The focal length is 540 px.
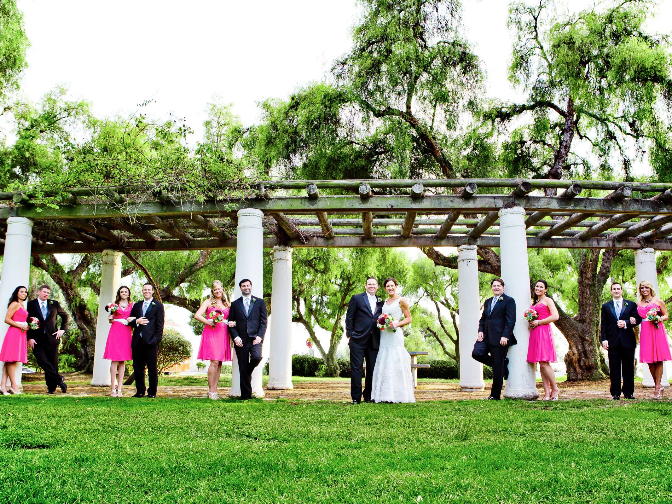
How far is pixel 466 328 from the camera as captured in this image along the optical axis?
1228 cm

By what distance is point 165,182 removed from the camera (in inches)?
352

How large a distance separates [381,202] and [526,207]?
2498 mm

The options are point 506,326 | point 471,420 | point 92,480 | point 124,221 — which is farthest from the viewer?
point 124,221

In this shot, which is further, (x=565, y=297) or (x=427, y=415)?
(x=565, y=297)

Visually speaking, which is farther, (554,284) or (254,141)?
(554,284)

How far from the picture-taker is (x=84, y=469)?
3383 mm

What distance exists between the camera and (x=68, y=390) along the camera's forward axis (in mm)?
10731

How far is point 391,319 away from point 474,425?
8.49 ft

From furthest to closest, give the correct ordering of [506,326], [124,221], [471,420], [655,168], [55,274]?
[55,274] > [655,168] > [124,221] > [506,326] > [471,420]

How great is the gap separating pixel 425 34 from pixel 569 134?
170 inches

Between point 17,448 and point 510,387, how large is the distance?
690 cm

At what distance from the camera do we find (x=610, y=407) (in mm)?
6781

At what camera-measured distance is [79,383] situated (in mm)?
13585

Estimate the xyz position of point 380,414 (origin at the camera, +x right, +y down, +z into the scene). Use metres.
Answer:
(0.49, 1.77, 5.91)

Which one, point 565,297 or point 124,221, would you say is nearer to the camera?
point 124,221

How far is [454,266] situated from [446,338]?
73.6ft

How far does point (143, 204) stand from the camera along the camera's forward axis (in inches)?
372

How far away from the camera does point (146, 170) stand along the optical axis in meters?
9.03

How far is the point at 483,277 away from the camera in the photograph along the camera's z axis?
22.7m

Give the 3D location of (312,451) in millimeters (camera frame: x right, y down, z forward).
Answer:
(-173, 1472, 3993)

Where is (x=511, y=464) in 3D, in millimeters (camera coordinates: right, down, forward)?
(1159, 1408, 3579)

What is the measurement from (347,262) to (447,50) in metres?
8.42
